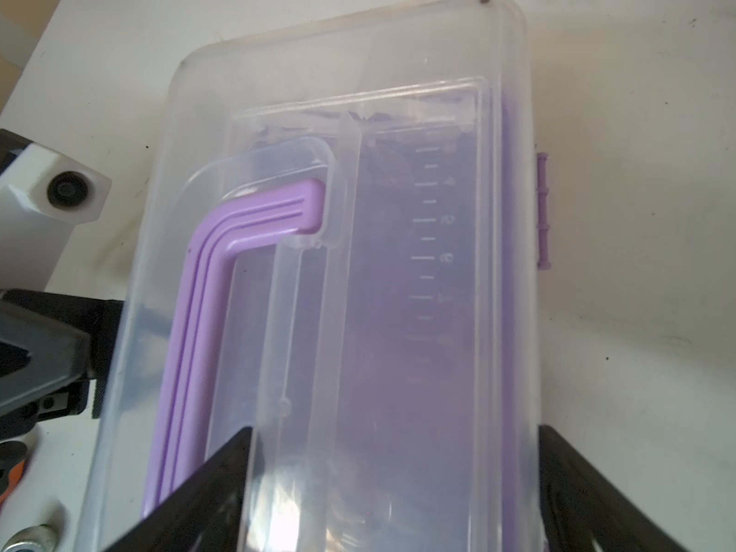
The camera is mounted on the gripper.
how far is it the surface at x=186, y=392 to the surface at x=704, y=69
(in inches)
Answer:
That's roughly 12.6 inches.
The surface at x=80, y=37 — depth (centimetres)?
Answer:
The surface at x=80, y=37 sits about 40.7 centimetres away.
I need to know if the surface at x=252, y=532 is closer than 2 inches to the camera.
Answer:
no
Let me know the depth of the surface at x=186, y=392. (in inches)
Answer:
The camera is 4.3 inches from the surface at x=186, y=392.
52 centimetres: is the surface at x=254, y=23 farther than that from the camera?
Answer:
no
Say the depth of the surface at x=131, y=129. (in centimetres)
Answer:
34.4 centimetres or so.
